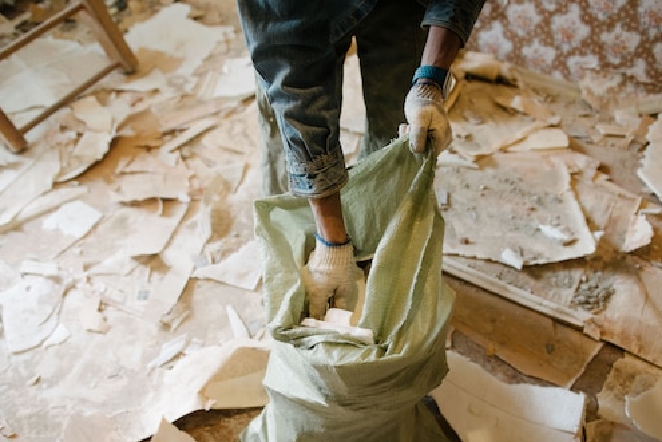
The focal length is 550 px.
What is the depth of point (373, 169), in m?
1.189
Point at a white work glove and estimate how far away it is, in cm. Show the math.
Pixel: (331, 277)
Edges: (321, 319), (336, 245)
Size in pixels = √((336 - 321)² + (319 - 245)²) = 76 px
Actual size ≈ 16.3 cm
Depth = focal length · actual size / size in pixels = 550 · 16.3 / 76 = 118.0 cm
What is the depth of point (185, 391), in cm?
152.9
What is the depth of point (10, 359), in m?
1.664
